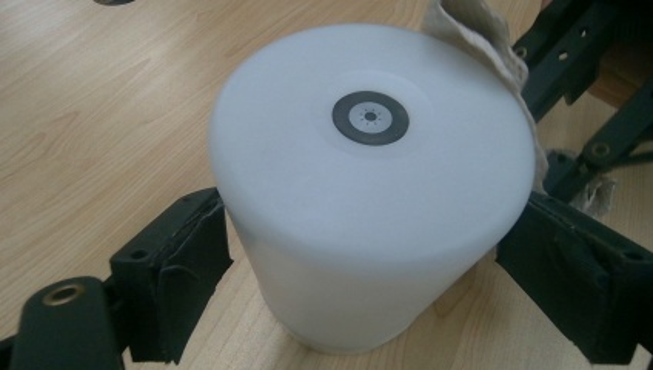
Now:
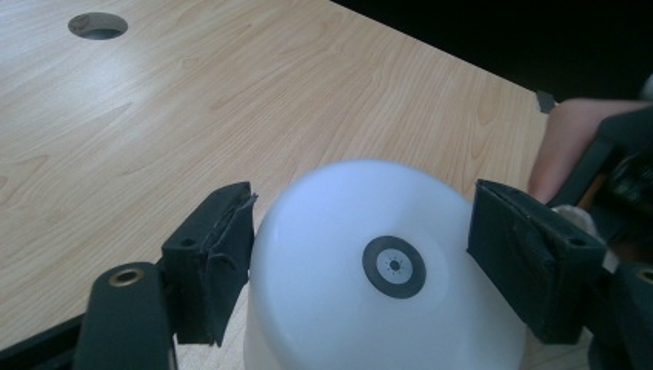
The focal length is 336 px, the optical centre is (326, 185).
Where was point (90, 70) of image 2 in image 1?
[112, 33]
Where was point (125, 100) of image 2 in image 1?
[144, 57]
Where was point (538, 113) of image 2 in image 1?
hidden
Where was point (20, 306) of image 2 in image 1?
[61, 240]
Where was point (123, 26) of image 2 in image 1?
out of view
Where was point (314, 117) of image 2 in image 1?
hidden
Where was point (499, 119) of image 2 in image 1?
hidden
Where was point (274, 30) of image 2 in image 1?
out of view
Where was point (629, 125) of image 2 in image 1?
moved
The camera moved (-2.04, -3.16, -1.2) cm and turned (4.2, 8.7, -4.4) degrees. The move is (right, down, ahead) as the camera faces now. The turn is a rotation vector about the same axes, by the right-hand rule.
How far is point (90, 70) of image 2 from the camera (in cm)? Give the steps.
Match in image 1: (112, 33)
Lens distortion: small
Without the rotation = (112, 33) rotated by (-4.2, -8.7, 4.4) degrees = (54, 27)
Parallax in y = 27 − 70 = -43 px
Pixels from centre = 27 − 185 = -158 px
Depth = (focal length × move down − pixels from centre × move ahead) ÷ parallax = (336 × (-3.16) − (-158) × (-1.2)) ÷ (-43) = (-1061.76 − 189.6) ÷ (-43) = -1251.36 ÷ (-43) = 29.1 cm
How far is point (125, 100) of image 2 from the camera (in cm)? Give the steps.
Match in image 1: (144, 57)
Lens distortion: small
Without the rotation = (144, 57) rotated by (-4.2, -8.7, 4.4) degrees = (89, 57)
Parallax in y = 57 − 100 = -43 px
Pixels from centre = 57 − 185 = -128 px
Depth = (focal length × move down − pixels from centre × move ahead) ÷ parallax = (336 × (-3.16) − (-128) × (-1.2)) ÷ (-43) = (-1061.76 − 153.6) ÷ (-43) = -1215.36 ÷ (-43) = 28.3 cm
